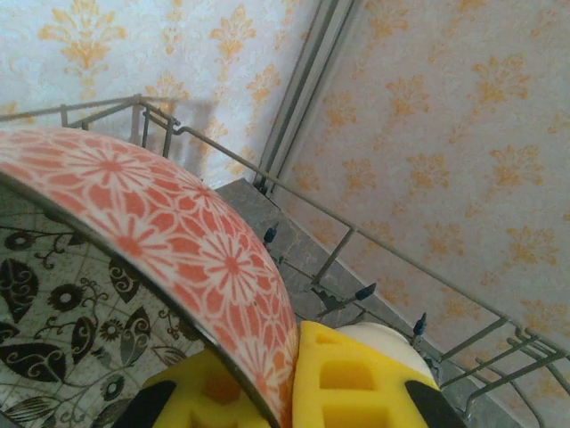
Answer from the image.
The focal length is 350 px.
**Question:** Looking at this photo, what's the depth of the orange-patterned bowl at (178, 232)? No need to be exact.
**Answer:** around 0.06 metres

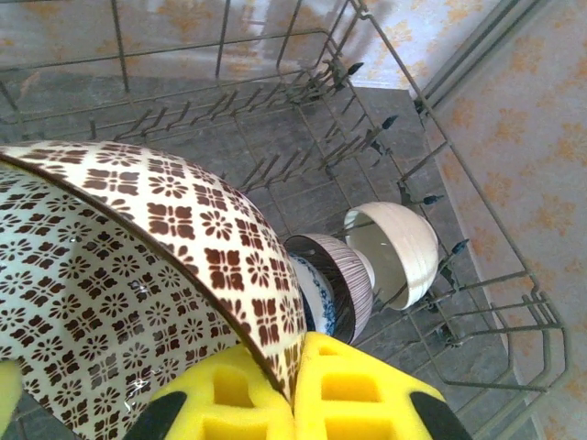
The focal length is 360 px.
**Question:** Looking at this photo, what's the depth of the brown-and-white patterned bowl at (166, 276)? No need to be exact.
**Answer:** around 0.14 metres

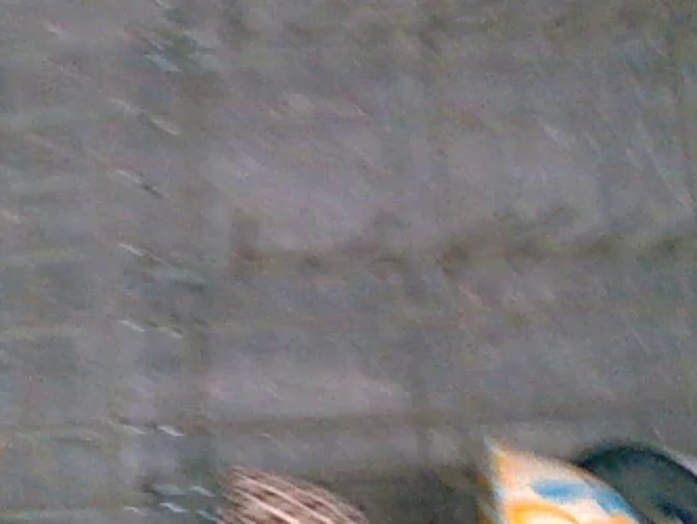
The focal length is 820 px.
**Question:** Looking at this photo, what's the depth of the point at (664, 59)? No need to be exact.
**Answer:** around 0.43 metres

